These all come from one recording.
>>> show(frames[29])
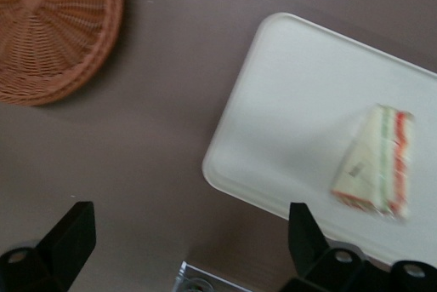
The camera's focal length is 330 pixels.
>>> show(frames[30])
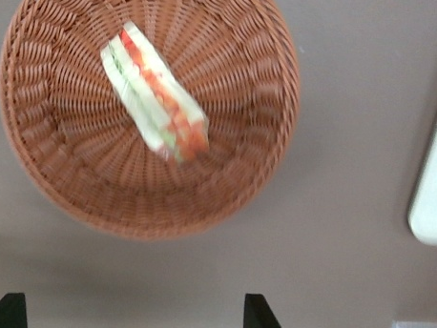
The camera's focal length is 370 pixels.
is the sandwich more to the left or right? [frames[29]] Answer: right
